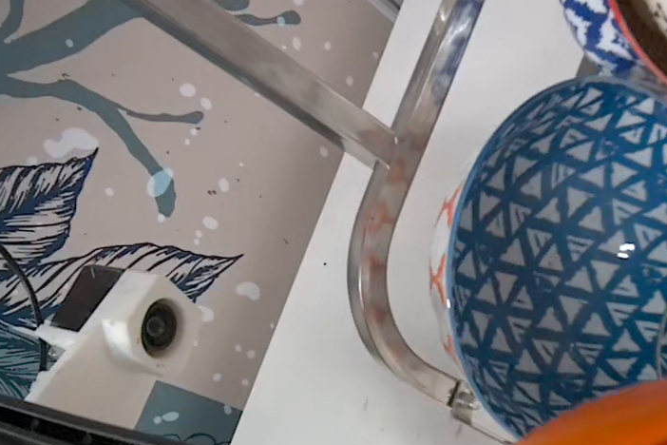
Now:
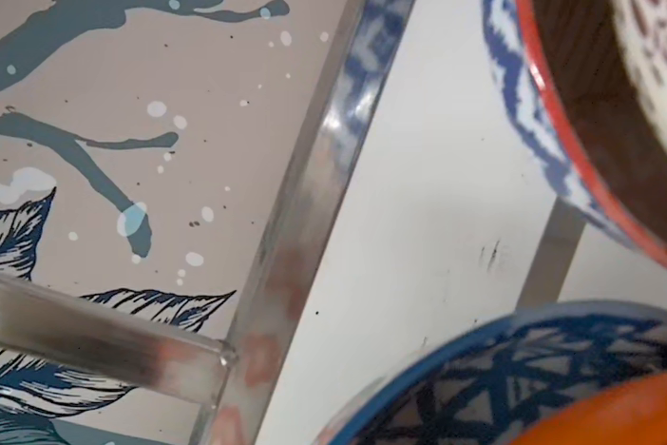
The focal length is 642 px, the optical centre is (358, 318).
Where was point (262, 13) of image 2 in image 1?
[279, 21]
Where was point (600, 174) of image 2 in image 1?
[623, 18]
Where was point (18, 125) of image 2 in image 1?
[71, 91]
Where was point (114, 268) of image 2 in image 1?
[142, 224]
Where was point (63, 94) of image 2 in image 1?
[110, 69]
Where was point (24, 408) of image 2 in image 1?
hidden
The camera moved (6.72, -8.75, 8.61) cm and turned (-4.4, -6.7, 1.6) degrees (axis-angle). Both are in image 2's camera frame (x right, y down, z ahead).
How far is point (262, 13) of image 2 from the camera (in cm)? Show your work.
In image 1: (279, 21)
Lens distortion: small, but non-square pixels can throw off triangulation
Depth by eye ≈ 54.7 cm
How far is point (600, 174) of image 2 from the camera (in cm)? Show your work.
In image 1: (623, 18)
Lens distortion: small, but non-square pixels can throw off triangulation
Depth by eye ≈ 10.3 cm
